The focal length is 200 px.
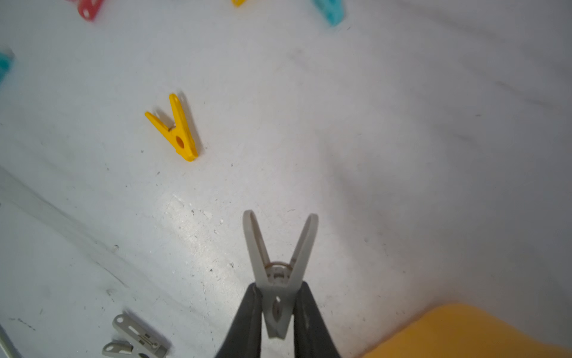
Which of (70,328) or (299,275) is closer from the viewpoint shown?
(299,275)

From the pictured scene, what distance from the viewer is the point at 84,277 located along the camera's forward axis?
18.9cm

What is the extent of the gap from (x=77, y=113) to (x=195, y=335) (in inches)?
8.77

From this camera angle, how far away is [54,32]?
0.621 feet

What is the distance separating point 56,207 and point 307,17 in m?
0.286

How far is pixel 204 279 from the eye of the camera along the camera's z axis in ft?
0.602

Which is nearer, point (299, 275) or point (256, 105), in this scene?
point (299, 275)

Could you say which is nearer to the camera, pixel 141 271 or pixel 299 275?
pixel 299 275

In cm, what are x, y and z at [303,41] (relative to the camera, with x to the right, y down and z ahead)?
(2.1, -11.4, 17.9)

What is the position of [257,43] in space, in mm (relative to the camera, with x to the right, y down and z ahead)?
(-20, -114, 181)

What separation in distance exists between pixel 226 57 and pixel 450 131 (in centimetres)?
20.7

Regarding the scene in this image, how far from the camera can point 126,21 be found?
18.6cm

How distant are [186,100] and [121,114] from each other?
0.063 meters

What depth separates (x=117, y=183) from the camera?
0.613 ft

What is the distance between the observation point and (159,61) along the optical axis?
0.185 meters

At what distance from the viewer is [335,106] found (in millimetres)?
178

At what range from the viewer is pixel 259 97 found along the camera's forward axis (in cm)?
18.0

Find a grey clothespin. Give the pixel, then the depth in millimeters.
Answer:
(280, 269), 88 millimeters
